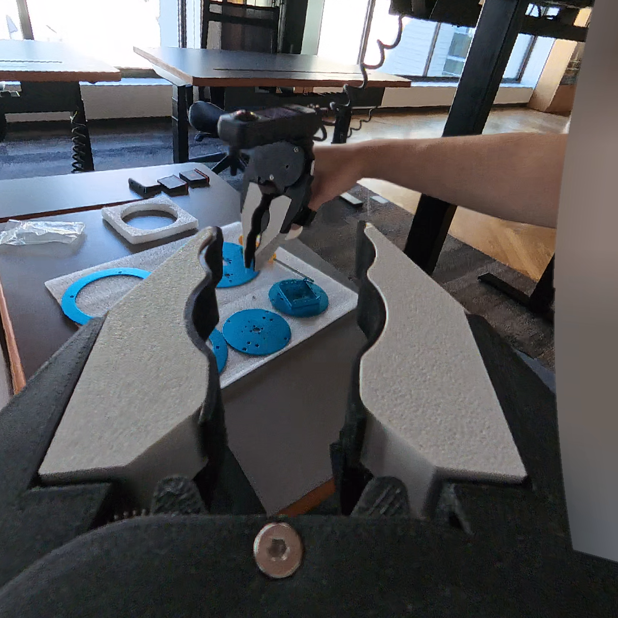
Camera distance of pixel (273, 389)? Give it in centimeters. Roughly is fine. Approximately 43 centimeters.
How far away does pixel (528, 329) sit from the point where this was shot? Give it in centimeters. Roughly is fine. About 179 centimeters.
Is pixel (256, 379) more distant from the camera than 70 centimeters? No.
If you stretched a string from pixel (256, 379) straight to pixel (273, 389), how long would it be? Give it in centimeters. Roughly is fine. Looks like 2 centimeters.
